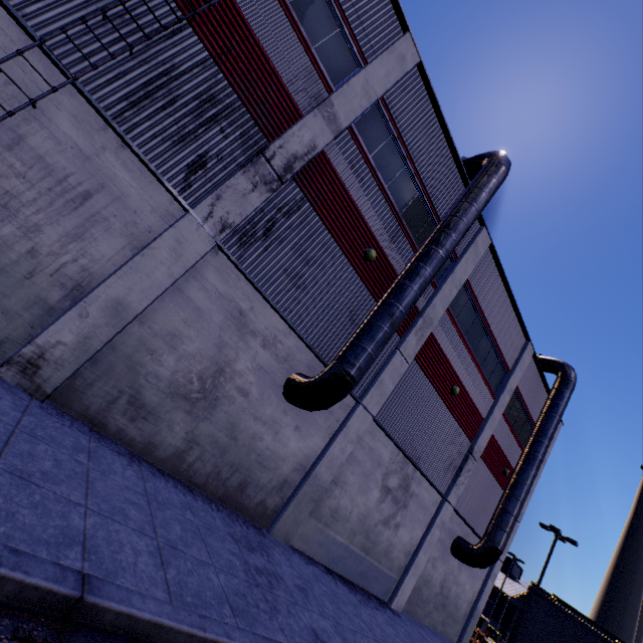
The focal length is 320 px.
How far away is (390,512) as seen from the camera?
13148 millimetres

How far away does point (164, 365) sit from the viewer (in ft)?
25.5

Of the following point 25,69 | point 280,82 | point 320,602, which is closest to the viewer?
point 25,69

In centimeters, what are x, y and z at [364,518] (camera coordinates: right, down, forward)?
(163, 755, 1230)

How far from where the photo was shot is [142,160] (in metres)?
6.96

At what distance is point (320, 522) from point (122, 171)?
38.7 feet

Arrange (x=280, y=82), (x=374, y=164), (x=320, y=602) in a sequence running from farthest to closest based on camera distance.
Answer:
(x=374, y=164), (x=280, y=82), (x=320, y=602)

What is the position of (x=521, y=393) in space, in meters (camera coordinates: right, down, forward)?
(11.80, 4.23, 18.92)

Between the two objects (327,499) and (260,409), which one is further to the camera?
(327,499)

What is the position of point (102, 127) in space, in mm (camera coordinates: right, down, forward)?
(-4527, -4027, 6660)

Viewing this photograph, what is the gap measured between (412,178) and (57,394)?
41.0 feet

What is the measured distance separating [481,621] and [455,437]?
1832cm

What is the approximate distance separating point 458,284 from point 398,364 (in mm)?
4724

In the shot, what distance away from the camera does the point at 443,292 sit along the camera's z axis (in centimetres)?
1338

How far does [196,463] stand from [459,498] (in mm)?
13765

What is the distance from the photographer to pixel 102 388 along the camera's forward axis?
280 inches

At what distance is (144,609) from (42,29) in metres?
9.58

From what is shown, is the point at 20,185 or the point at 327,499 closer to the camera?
the point at 20,185

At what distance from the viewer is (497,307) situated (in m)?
16.4

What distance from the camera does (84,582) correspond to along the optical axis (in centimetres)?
338

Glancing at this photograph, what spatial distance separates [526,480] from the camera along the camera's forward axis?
53.4ft

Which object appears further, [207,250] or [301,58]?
[301,58]

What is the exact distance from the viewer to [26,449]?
4660mm
